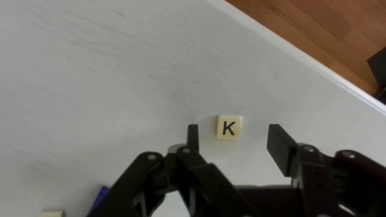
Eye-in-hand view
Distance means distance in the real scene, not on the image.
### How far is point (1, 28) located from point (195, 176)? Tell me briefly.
The straight-line distance between point (1, 28) and point (195, 176) is 16.1 cm.

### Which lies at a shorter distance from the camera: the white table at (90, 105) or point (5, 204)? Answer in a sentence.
Comparing how far the white table at (90, 105) and point (5, 204) are from the camera, the nearer is the white table at (90, 105).

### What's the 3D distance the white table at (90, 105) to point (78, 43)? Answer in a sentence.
A string stretched from the white table at (90, 105) to point (78, 43) would measure 4.4 cm.

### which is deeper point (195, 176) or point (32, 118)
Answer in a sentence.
From the camera's viewpoint, the farther of point (195, 176) and point (32, 118) is point (32, 118).

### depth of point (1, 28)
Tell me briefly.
The camera is separated from point (1, 28) by 14.7 cm.

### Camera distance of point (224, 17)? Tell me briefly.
The camera sees point (224, 17) at a depth of 14.9 cm.

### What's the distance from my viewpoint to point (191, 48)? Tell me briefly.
Measured from the camera, point (191, 48) is 15.5 cm away.

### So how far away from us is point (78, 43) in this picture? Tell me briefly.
The photo places point (78, 43) at a depth of 15.1 cm.

